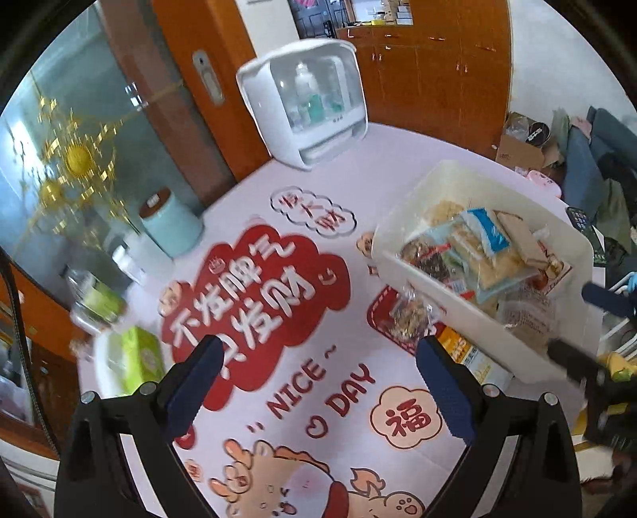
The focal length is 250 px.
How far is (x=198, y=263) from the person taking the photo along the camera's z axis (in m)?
0.465

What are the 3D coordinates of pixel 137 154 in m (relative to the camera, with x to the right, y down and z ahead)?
(-0.408, -0.262, 0.398)

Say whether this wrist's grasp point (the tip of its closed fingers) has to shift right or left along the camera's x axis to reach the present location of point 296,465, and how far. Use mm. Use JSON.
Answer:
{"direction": "left", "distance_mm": 26}

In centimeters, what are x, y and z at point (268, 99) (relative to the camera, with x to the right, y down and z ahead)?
(-9.5, -33.6, 39.1)

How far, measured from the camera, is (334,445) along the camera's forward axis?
241 millimetres

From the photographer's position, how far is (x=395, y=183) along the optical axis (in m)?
0.465

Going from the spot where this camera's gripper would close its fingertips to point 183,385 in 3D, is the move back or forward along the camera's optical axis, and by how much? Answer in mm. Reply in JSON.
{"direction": "back", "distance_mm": 60}

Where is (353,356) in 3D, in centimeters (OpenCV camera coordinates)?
(4.8, 11.2, 30.2)

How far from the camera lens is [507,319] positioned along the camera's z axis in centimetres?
23.2

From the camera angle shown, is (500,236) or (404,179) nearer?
(500,236)

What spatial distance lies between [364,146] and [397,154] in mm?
95

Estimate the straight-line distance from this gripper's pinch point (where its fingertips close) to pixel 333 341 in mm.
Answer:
200

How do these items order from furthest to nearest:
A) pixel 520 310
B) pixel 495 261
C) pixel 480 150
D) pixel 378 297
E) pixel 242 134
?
pixel 480 150 > pixel 242 134 > pixel 378 297 > pixel 495 261 > pixel 520 310

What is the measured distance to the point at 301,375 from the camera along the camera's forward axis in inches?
11.90

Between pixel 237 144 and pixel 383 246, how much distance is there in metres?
0.476

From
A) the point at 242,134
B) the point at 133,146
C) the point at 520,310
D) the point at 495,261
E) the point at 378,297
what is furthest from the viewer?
the point at 242,134

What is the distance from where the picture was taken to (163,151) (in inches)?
17.58

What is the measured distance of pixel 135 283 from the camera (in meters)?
0.490

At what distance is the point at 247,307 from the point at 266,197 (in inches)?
10.75

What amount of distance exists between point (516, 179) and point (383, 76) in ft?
5.649

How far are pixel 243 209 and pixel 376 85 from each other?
187.9cm

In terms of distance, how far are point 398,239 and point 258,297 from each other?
0.238 meters

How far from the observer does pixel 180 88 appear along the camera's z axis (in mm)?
375

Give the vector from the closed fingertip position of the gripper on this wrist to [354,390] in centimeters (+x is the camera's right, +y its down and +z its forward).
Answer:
(4.8, 11.5, 14.6)

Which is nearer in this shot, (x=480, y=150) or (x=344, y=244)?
(x=344, y=244)

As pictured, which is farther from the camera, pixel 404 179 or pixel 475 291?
pixel 404 179

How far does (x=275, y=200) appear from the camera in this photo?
1.695 ft
